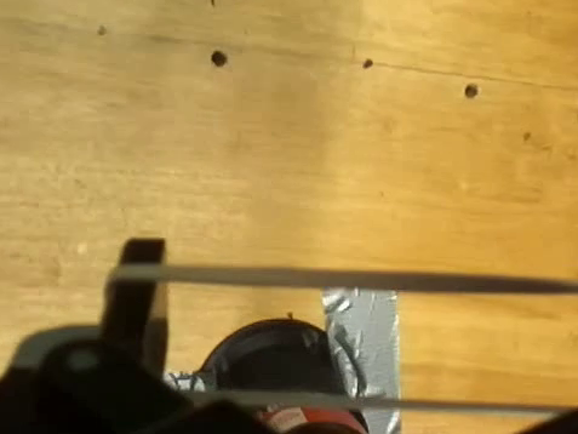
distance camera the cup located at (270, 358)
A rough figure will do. 541 millimetres
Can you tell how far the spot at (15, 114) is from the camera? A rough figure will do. 491 millimetres
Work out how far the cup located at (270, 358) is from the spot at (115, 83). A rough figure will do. 188 millimetres
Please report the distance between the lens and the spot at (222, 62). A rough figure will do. 513 millimetres
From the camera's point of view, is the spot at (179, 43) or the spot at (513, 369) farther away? the spot at (513, 369)
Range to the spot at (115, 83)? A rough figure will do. 500 millimetres
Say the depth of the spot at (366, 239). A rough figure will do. 561 millimetres
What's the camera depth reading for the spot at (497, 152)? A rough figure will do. 566 millimetres
